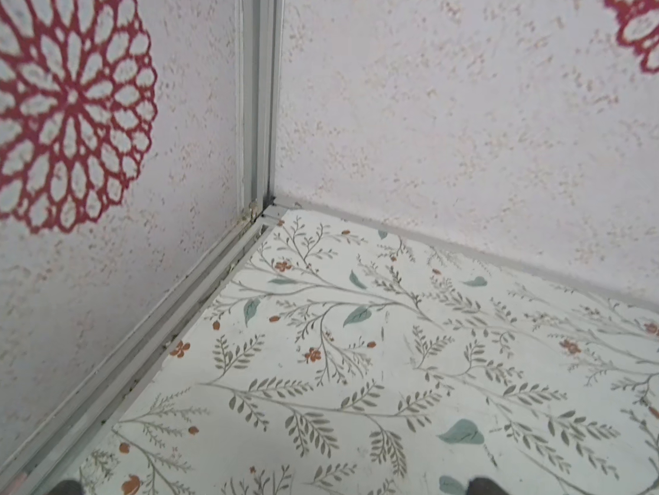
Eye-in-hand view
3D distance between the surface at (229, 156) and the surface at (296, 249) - 15 cm
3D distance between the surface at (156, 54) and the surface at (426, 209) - 33 cm
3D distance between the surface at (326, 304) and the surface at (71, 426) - 23 cm
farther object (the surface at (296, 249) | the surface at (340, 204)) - the surface at (340, 204)
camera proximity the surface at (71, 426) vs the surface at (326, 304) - the surface at (71, 426)
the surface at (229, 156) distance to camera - 48 cm
